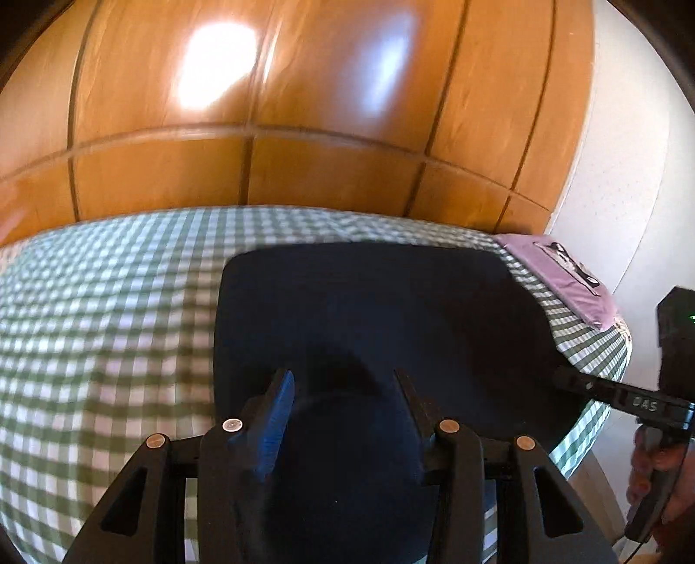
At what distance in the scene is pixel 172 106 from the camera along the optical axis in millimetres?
283

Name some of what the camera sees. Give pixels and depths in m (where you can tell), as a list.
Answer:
- green-checked bed (108, 326)
- glossy wood-panelled wall (303, 108): 0.379 m
- pink pillow (564, 277): 0.509 m
- white wall (629, 173)

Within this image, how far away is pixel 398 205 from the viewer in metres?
0.59

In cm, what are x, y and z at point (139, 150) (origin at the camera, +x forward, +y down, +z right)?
(30.3, -25.6, -34.6)

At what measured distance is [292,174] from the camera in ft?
1.50

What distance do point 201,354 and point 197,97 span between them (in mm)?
408

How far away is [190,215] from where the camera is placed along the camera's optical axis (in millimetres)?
362

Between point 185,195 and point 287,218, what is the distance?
7.87 inches

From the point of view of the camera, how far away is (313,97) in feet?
1.21

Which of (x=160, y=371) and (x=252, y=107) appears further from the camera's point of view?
(x=252, y=107)

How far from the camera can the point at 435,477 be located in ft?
0.20

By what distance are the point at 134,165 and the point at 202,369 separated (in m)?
0.41

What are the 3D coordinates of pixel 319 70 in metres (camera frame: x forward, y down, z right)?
(0.335, -0.399, -0.042)

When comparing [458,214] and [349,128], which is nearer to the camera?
[349,128]

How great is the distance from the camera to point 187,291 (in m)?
0.23

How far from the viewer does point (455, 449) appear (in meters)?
0.06

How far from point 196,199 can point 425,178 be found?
495 mm

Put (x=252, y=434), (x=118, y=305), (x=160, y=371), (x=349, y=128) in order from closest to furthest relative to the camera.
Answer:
(x=252, y=434)
(x=160, y=371)
(x=118, y=305)
(x=349, y=128)
